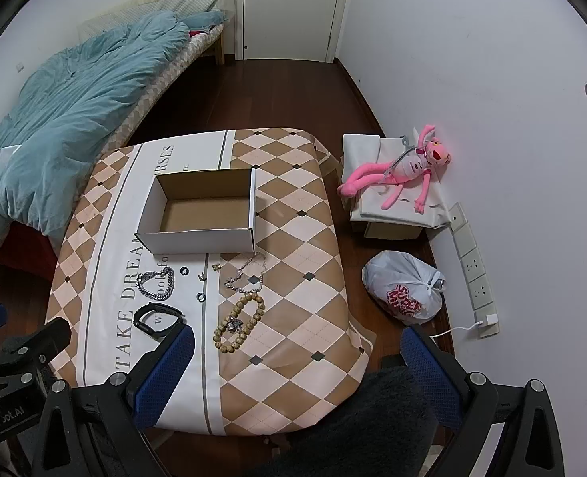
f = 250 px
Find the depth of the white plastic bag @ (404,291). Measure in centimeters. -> 65.3 centimetres.
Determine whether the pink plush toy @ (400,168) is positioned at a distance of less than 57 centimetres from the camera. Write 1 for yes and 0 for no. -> 0
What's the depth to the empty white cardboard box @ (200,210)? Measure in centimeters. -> 41.5 centimetres.
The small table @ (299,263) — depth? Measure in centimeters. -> 37.9 centimetres.
